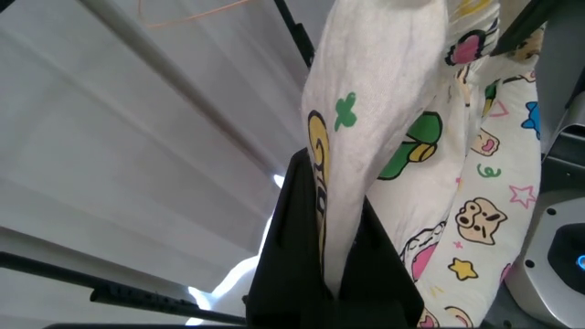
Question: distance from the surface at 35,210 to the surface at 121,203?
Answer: 7.6 inches.

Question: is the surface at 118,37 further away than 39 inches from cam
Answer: No.

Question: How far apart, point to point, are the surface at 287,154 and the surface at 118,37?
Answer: 29.3 inches.

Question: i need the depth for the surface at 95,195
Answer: 32.3 inches.

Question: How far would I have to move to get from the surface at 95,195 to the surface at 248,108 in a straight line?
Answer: 21.8 inches.

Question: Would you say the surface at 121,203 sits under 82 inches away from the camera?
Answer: Yes.

